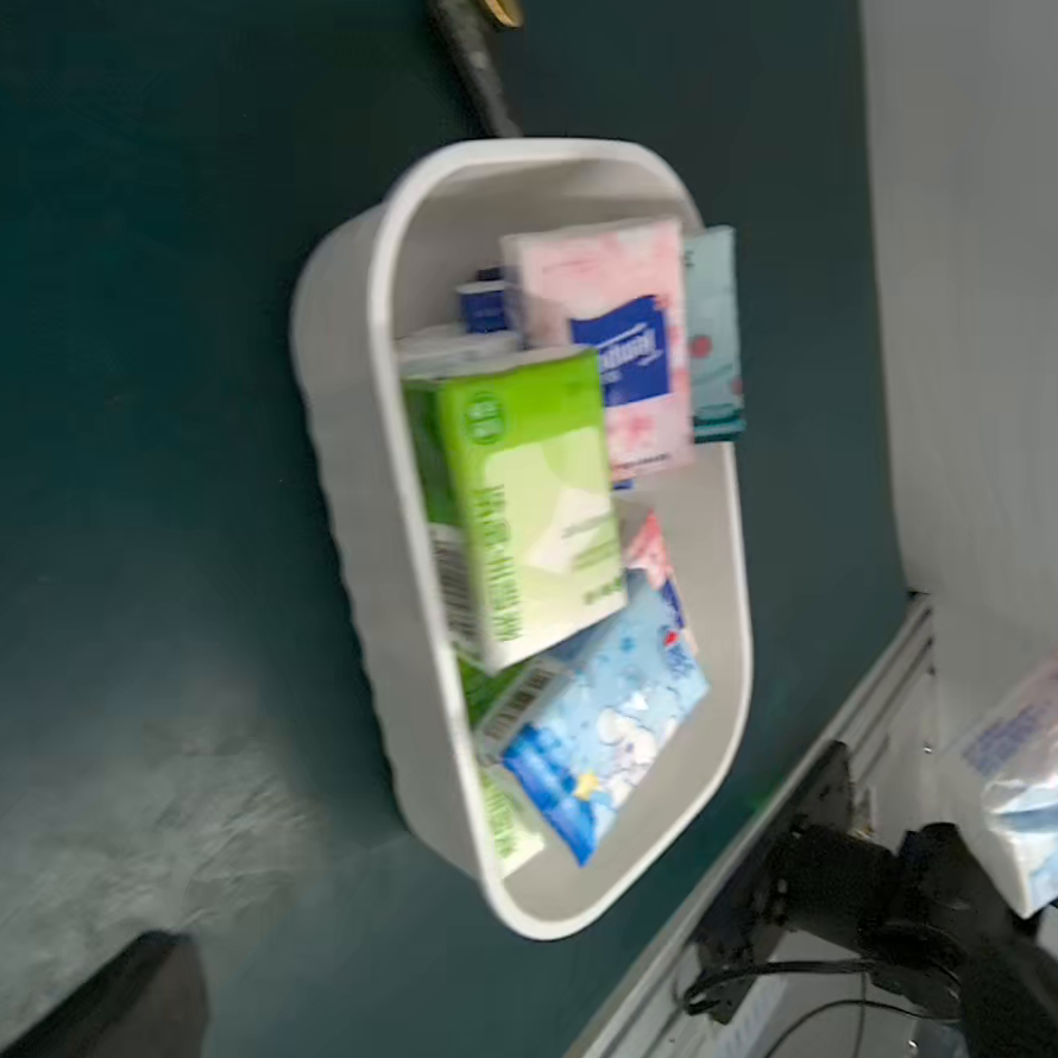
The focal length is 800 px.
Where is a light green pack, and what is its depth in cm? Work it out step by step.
Position in the image: (508, 428)
Edges: (497, 363), (550, 644)
Size in pixels = √((550 - 497)² + (644 - 363)²) = 286 px
Real size ≈ 7.2 cm
Distance = focal length · real size / size in pixels = 800 · 7.2 / 286 = 20.1 cm
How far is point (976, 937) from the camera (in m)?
0.44
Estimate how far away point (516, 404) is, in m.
0.21
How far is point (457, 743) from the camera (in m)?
0.23
